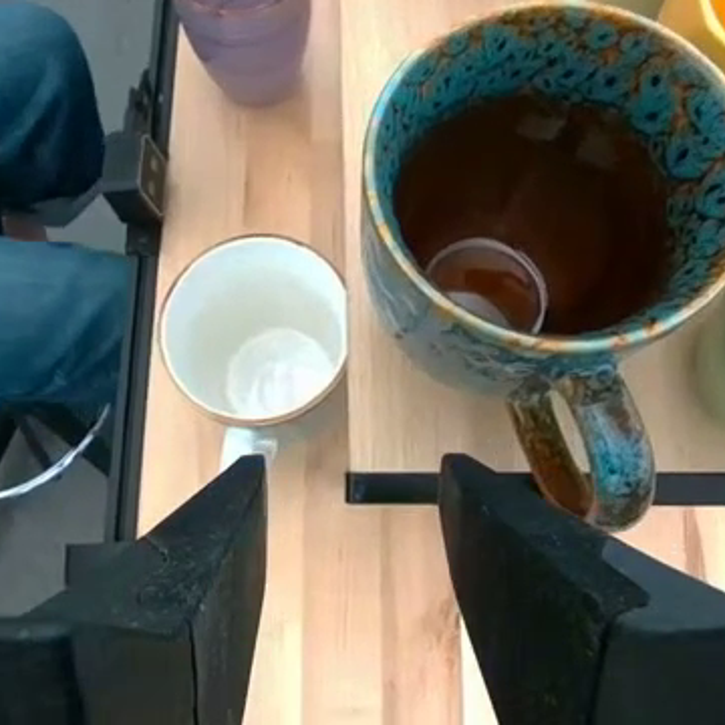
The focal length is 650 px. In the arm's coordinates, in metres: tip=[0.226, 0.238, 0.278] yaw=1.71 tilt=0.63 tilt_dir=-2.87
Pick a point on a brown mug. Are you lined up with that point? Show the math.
Brown mug: pixel (558, 192)
Spot straight below the gripper: (365, 510)
Gap right in the image ≈ 0.069 m
Gap up in the image ≈ 0.106 m
Image right, in the arm's axes = (cos(yaw), sin(yaw)) = (cos(1.71), sin(1.71)) = (-0.139, 0.990)
Image up, in the arm's axes = (-sin(yaw), cos(yaw)) = (-0.990, -0.139)
Move = gap right × image right + gap up × image up = 0.069 × (-0.139, 0.990) + 0.106 × (-0.990, -0.139) = (-0.115, 0.054) m
New position = tip + move = (0.226, 0.238) + (-0.115, 0.054) = (0.111, 0.292) m
Distance to move = √((-0.115)² + 0.054²) = 0.127 m
Lined up (within 0.02 m)? 0.127 ≥ 0.02, so no
